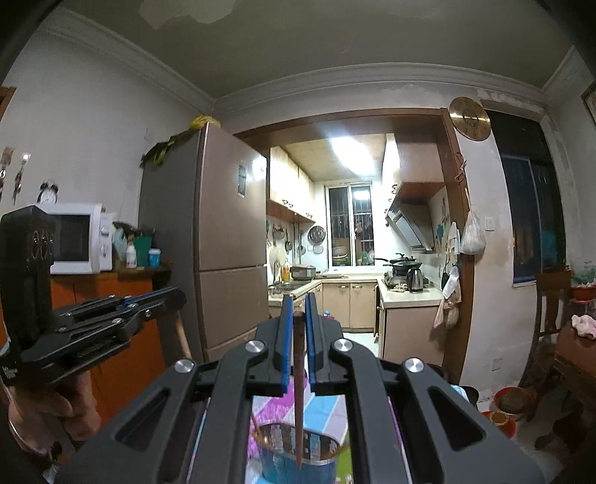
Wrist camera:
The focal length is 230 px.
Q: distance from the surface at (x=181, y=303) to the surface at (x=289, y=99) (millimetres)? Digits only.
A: 1820
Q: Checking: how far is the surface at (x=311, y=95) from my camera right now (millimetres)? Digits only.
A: 1483
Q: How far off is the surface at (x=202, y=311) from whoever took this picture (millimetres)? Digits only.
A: 897
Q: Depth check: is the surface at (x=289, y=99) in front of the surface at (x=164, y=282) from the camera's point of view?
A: no
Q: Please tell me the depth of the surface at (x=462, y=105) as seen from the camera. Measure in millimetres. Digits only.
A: 1094
